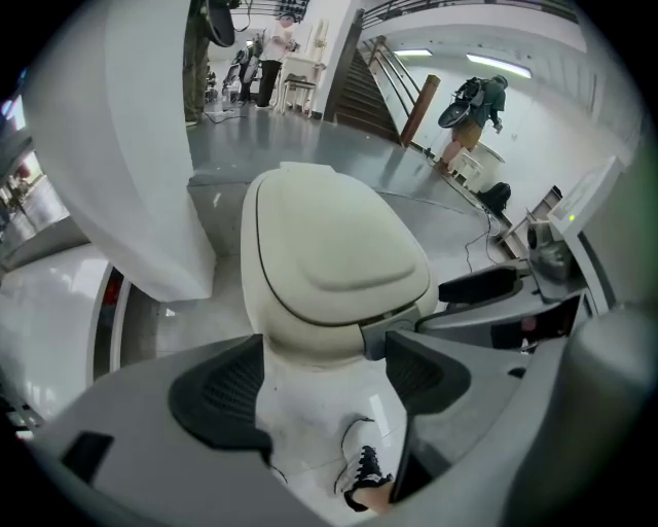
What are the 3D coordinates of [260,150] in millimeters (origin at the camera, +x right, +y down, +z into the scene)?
(-258, -427, 509)

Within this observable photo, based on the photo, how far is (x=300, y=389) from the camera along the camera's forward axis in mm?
366

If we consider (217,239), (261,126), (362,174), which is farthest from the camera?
(261,126)

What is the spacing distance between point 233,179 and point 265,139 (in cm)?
47.1

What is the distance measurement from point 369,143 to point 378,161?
22.87 inches

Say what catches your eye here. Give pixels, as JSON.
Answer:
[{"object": "white panel", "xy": [114, 155]}, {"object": "grey catch", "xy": [386, 330]}]

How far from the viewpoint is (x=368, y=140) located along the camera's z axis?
132.5 centimetres

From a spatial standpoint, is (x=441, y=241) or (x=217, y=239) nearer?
(x=217, y=239)

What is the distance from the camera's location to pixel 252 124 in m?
0.831

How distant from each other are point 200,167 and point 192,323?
0.491 metres

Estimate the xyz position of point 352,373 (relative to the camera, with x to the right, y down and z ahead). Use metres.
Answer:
(0.084, 0.370, 0.428)

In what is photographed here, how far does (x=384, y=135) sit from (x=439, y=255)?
2379 mm

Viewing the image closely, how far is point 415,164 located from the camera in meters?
1.264

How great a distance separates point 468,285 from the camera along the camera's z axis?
14.3 cm

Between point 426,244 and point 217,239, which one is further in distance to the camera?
point 426,244

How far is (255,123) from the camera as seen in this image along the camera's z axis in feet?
2.835

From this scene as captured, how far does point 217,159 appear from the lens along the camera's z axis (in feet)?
1.343

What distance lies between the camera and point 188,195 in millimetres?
303
